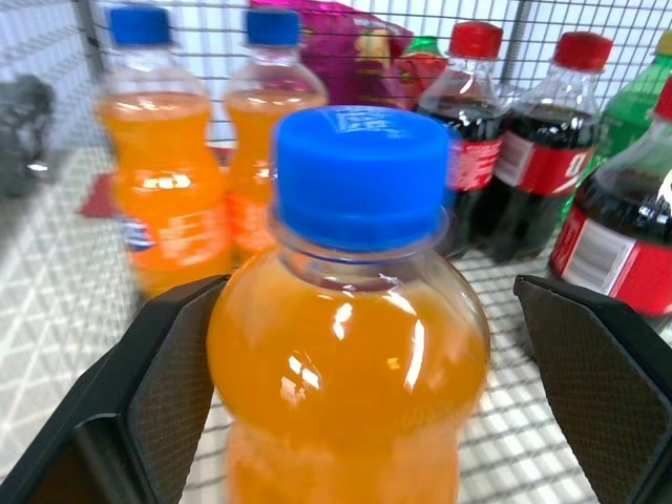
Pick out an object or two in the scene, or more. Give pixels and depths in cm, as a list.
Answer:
- bottle [348,348]: 7.0 cm

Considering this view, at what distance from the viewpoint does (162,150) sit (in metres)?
0.215

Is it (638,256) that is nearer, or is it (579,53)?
(638,256)

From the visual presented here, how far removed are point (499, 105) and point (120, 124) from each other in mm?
218

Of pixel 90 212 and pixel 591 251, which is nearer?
pixel 591 251

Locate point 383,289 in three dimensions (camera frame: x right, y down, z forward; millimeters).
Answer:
(8, 6, 71)

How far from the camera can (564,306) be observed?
0.081 m

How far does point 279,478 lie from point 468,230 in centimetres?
24.0

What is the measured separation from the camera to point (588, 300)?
0.076 meters

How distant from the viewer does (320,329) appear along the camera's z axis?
0.070 meters

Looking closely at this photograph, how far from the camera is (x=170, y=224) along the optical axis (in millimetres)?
227

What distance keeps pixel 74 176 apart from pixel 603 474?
1.517 feet

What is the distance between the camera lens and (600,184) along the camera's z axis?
18.4cm

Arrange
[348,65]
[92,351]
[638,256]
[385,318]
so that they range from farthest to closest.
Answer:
[348,65], [92,351], [638,256], [385,318]

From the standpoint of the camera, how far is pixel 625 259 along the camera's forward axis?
0.584 ft

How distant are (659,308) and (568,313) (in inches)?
5.61

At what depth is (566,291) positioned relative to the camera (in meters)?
0.083

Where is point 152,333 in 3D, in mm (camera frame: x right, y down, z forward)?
(-30, 13, 69)
